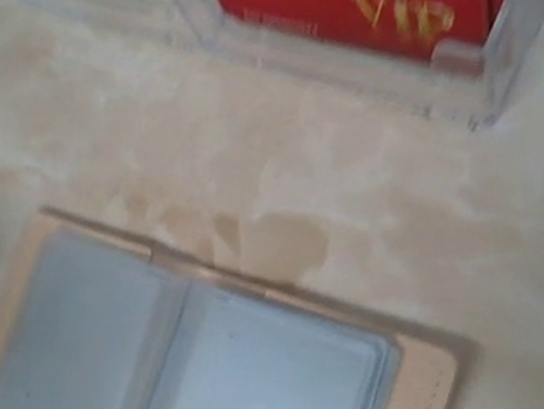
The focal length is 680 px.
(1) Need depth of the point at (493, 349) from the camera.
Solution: 17.2 cm
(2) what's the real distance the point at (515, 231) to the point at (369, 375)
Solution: 5.3 cm
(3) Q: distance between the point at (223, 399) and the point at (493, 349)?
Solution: 7.4 cm
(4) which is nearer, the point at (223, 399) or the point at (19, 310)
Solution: the point at (223, 399)
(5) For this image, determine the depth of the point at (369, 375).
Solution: 17.3 cm
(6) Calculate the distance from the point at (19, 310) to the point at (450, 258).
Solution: 14.9 cm
